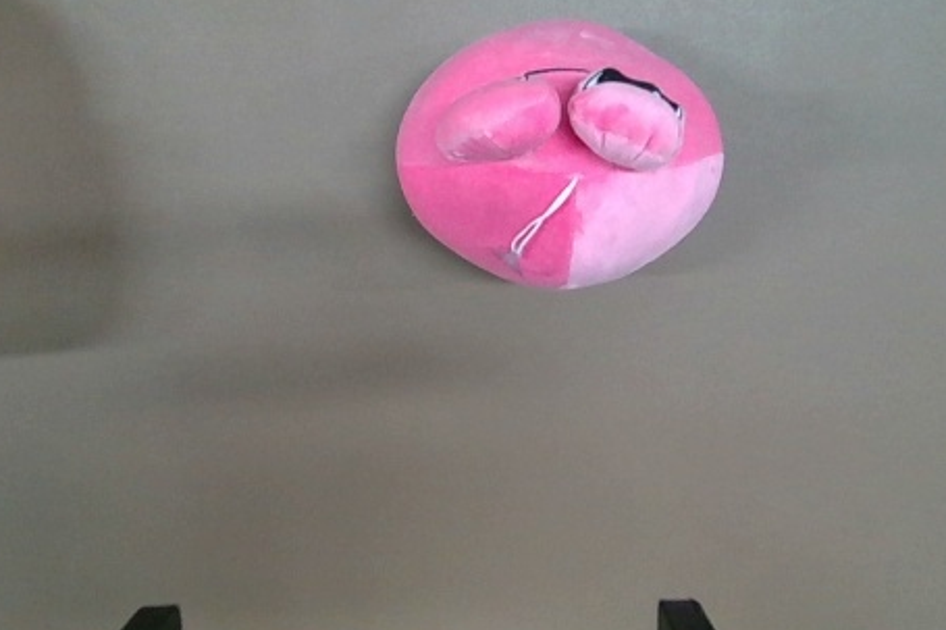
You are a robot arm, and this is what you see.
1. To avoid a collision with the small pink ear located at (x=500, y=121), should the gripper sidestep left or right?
Left.
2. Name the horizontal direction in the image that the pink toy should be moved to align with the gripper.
Left.
